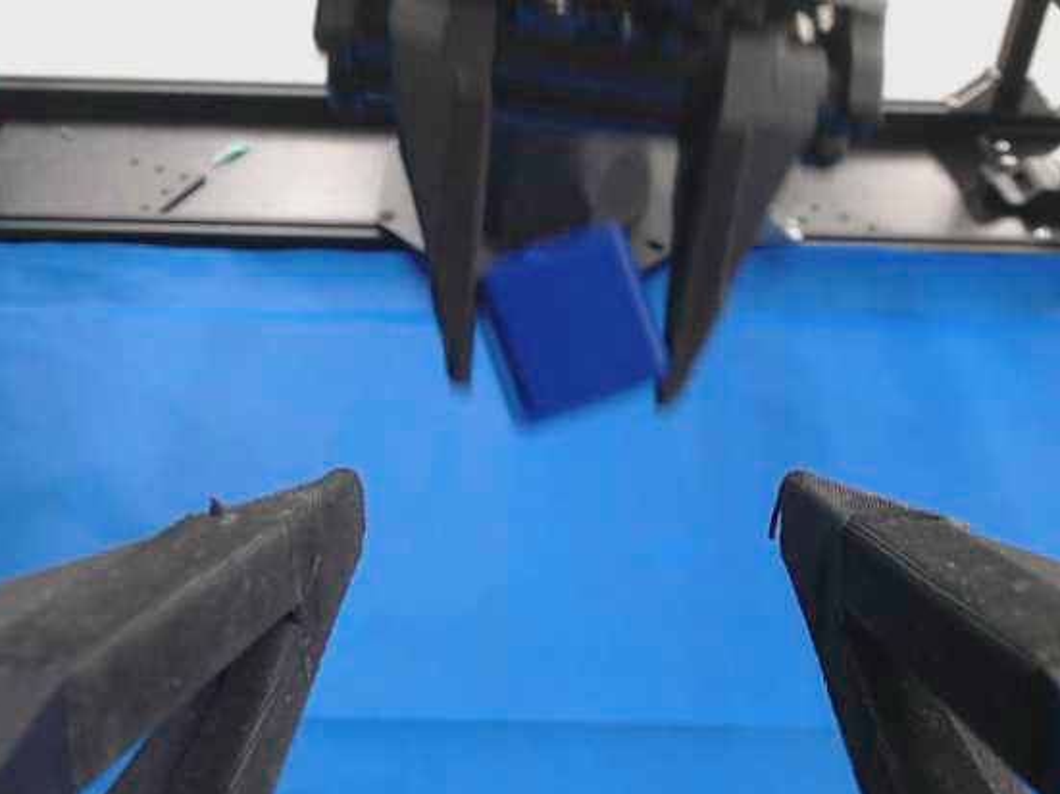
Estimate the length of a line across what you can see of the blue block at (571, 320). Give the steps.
Physical span ~ 3.0 cm
Edge pixels: (500, 346), (643, 295)
Span in the image = sqrt((643 - 500)**2 + (346 - 295)**2) = 152 px
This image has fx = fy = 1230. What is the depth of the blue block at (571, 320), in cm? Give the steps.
Distance = focal length * physical span / span in the image = 1230 * 3.0 / 152 = 24.3 cm
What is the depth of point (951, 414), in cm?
64.1
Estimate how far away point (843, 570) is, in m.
0.14
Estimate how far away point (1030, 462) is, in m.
0.62
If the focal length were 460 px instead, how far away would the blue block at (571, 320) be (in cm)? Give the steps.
Distance = focal length * physical span / span in the image = 460 * 3.0 / 152 = 9.1 cm
